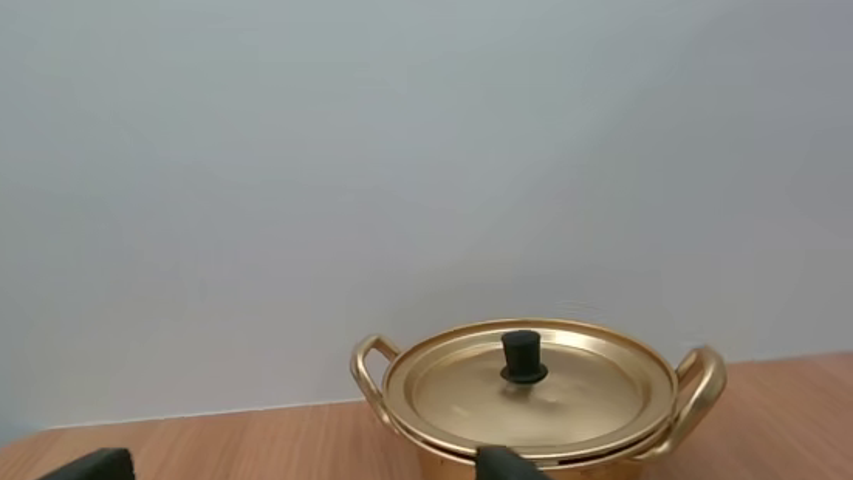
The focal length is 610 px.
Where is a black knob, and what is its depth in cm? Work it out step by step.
Pixel: (524, 369)
Endpoints: (524, 330), (524, 383)
Size in the image = 383 - 330 = 53 px
True size ≈ 3.0 cm
Depth = focal length × true size / size in the image = 610 × 3.0 / 53 = 34.5 cm
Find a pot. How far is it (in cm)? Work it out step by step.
Pixel: (572, 394)
Endpoints: (397, 432), (710, 407)
Size in the image = √((710 - 397)² + (432 - 407)²) = 314 px
True size ≈ 16.1 cm
Depth = focal length × true size / size in the image = 610 × 16.1 / 314 = 31.3 cm
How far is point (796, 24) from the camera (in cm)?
39.7
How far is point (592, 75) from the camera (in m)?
0.412
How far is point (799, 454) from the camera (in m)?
0.373
